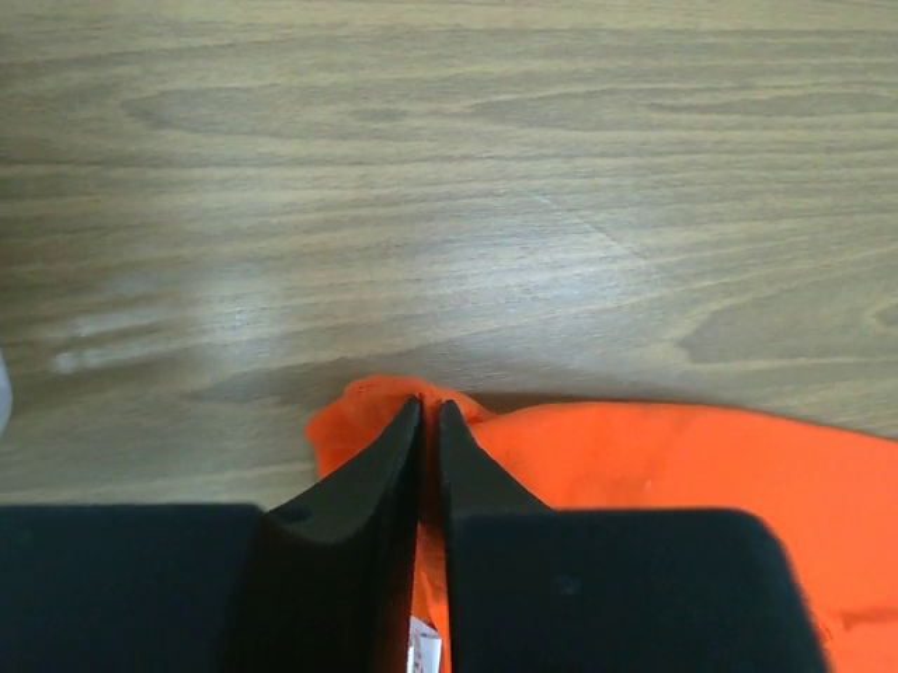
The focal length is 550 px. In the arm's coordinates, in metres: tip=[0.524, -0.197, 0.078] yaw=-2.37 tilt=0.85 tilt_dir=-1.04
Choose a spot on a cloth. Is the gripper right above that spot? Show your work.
Cloth: pixel (821, 484)
Where the gripper would land: (400, 388)
Gap right in the image ≈ 0.192 m
Gap up in the image ≈ -0.053 m
Image right, in the arm's axes = (cos(yaw), sin(yaw)) = (cos(-2.37), sin(-2.37)) = (-0.717, -0.697)
Image up, in the arm's axes = (-sin(yaw), cos(yaw)) = (0.697, -0.717)
Move = gap right × image right + gap up × image up = 0.192 × (-0.717, -0.697) + (-0.053) × (0.697, -0.717) = (-0.175, -0.096) m
New position = tip + move = (0.524, -0.197) + (-0.175, -0.096) = (0.349, -0.293) m
Length of the move = √((-0.175)² + (-0.096)²) = 0.200 m
Lined up (within 0.02 m)? 0.200 ≥ 0.02, so no
